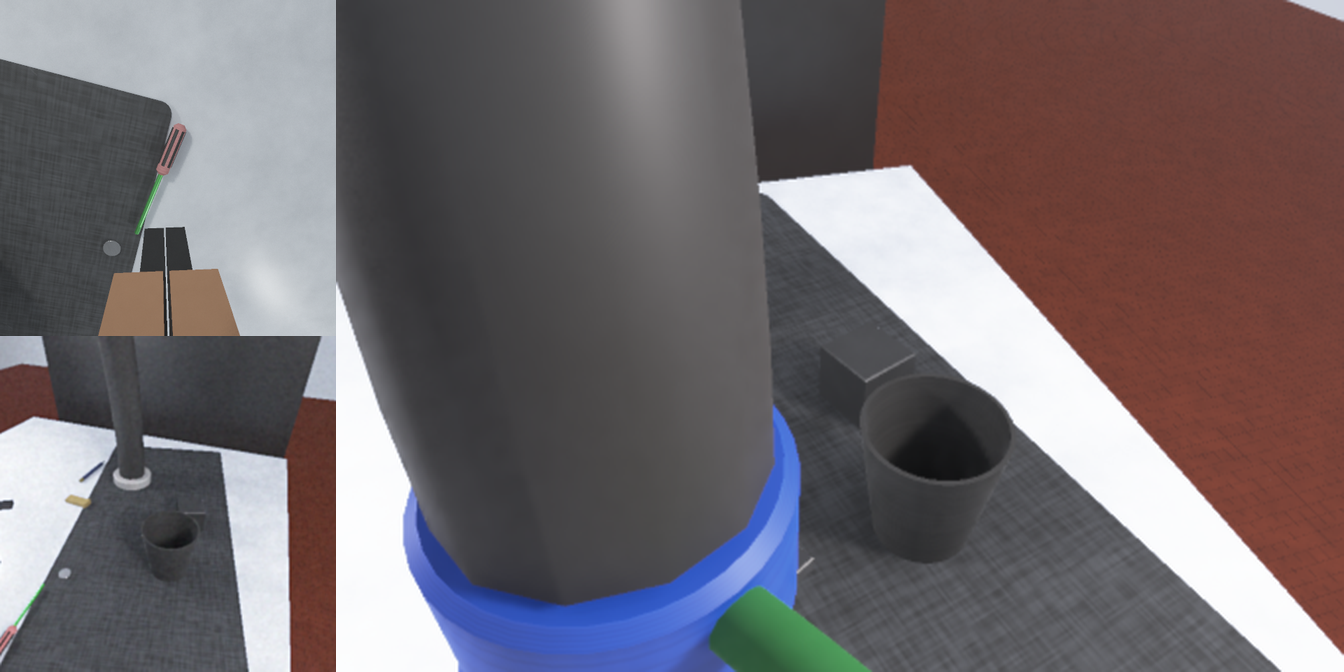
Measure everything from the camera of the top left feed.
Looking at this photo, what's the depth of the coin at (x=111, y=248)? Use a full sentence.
From the viewpoint of this photo, the coin at (x=111, y=248) is 28.2 centimetres away.
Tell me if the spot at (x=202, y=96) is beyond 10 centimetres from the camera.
yes
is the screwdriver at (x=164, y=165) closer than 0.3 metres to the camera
yes
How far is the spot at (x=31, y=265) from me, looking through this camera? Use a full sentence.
From the viewpoint of this photo, the spot at (x=31, y=265) is 28.9 centimetres away.
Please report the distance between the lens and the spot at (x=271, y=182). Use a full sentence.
In camera coordinates, the spot at (x=271, y=182) has a depth of 26.6 centimetres.
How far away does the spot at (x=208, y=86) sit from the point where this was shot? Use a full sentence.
The spot at (x=208, y=86) lies at roughly 23.6 centimetres from the camera.
